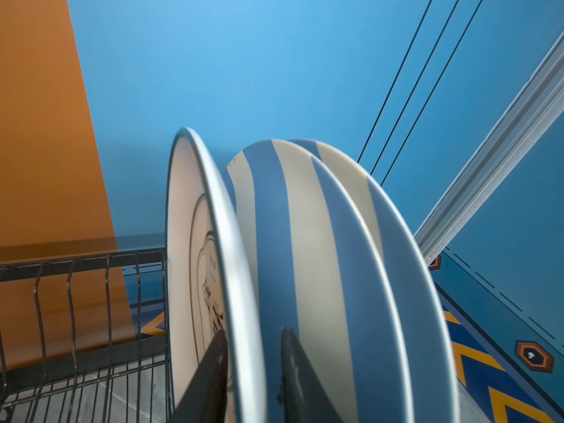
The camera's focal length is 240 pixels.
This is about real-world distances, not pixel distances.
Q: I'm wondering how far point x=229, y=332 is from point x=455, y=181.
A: about 55.8 centimeters
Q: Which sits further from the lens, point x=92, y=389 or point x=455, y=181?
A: point x=455, y=181
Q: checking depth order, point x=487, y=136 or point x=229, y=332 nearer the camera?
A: point x=229, y=332
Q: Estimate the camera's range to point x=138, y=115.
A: about 20.1 centimeters
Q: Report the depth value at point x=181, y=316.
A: about 18.8 centimeters
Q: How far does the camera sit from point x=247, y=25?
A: about 19.9 centimeters
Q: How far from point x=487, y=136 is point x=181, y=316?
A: about 54.2 centimeters
